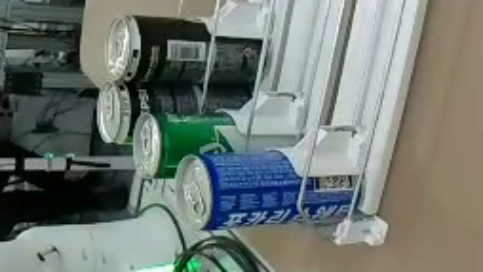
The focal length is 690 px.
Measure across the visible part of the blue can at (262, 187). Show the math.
Physical span ~ 13.0 cm
Edge pixels: (175, 193), (354, 182)
Span in pixels = sqrt((354 - 175)**2 + (193 - 182)**2) = 179 px
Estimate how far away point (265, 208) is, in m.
0.455
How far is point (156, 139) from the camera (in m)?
0.514
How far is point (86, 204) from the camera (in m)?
3.397
